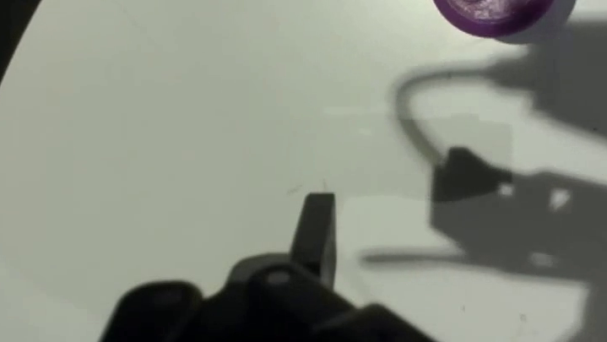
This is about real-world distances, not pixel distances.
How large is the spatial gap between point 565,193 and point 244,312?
190mm

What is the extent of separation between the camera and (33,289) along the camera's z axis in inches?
15.17

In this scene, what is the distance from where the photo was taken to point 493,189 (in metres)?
0.27

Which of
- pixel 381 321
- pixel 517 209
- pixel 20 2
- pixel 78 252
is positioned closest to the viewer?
pixel 381 321

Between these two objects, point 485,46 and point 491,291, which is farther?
point 491,291

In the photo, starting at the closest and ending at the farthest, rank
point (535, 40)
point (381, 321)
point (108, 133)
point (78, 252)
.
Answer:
point (381, 321)
point (535, 40)
point (108, 133)
point (78, 252)

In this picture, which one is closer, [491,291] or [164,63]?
[491,291]

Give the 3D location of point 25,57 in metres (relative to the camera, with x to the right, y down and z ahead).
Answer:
(-0.145, -0.061, 0.346)

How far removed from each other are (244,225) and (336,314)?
8.81 inches

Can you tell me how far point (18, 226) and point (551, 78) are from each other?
301 mm

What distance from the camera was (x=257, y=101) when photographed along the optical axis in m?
0.30

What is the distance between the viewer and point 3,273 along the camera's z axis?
39.0 cm

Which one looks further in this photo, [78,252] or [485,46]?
[78,252]

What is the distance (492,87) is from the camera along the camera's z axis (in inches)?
10.19

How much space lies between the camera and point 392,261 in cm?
29.6

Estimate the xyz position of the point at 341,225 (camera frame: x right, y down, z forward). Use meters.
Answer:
(0.019, 0.026, 0.302)

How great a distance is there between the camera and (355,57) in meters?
0.28

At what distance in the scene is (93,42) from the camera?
32.8 cm

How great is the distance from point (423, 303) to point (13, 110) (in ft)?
0.79

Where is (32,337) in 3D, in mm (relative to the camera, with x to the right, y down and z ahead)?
(-156, 96, 395)

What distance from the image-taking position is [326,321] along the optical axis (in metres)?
0.10

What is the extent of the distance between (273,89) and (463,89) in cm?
9.1

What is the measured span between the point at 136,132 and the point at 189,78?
43 millimetres
